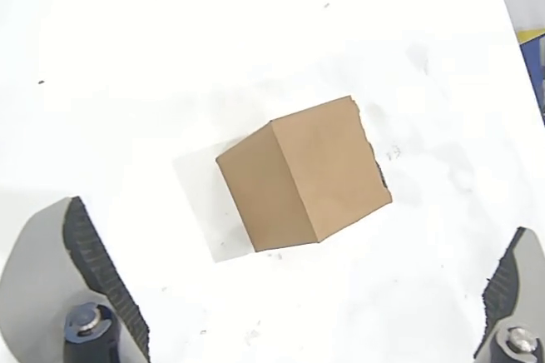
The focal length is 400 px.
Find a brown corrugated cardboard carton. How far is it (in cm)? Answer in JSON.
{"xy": [302, 178], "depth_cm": 24.9}
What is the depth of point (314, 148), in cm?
25.6
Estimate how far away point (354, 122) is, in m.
0.28
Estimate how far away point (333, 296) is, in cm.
35.2
